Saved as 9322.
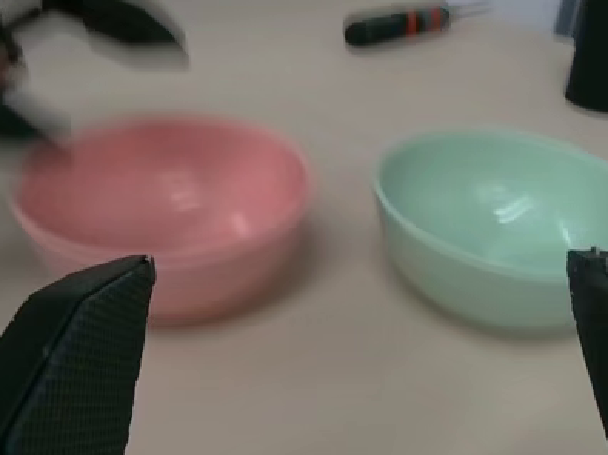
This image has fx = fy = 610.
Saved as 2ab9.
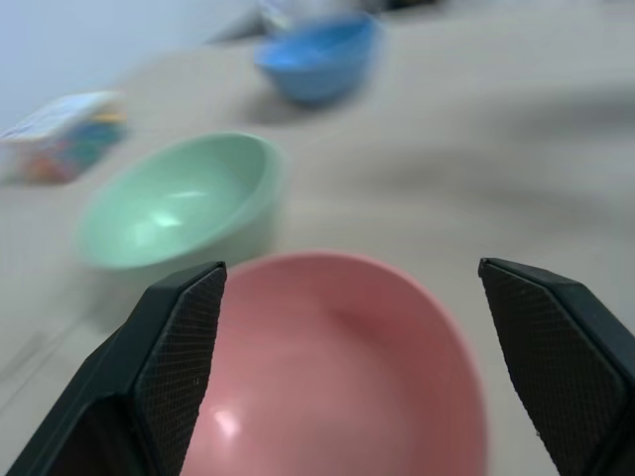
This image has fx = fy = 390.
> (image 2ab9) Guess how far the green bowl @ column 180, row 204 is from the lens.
318 millimeters
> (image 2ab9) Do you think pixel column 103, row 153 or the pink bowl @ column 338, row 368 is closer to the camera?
The pink bowl @ column 338, row 368
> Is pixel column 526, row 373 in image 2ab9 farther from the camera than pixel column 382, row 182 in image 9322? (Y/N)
N
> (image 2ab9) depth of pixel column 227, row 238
222 millimeters
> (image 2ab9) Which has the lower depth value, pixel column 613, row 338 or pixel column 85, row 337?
Pixel column 613, row 338
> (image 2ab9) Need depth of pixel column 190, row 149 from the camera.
303 millimeters
